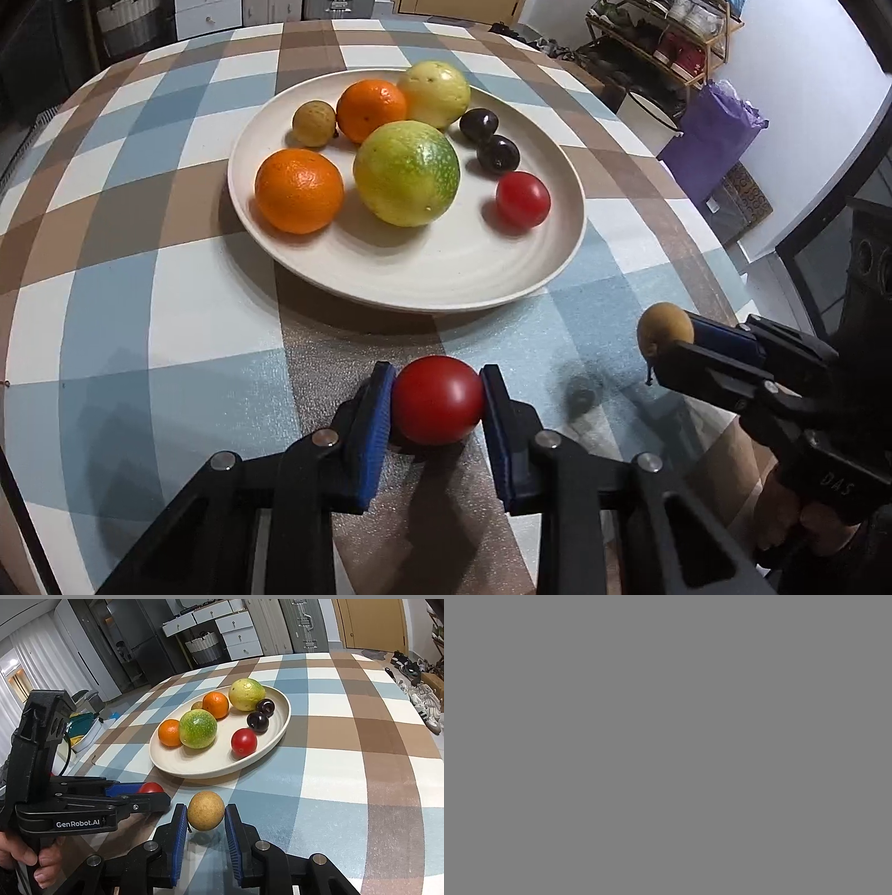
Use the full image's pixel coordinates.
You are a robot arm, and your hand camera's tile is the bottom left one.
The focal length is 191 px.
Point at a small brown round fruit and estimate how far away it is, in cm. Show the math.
Location: (206, 811)
Edge pixels: (206, 791), (206, 831)
Apparent size = 831 − 791 = 40 px
Real size ≈ 2.7 cm
Depth = focal length × real size / apparent size = 191 × 2.7 / 40 = 12.9 cm
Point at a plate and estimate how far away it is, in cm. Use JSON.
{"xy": [196, 765], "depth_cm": 23.0}
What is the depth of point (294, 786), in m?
0.163
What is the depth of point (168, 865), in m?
0.071
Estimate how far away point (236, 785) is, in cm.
19.0
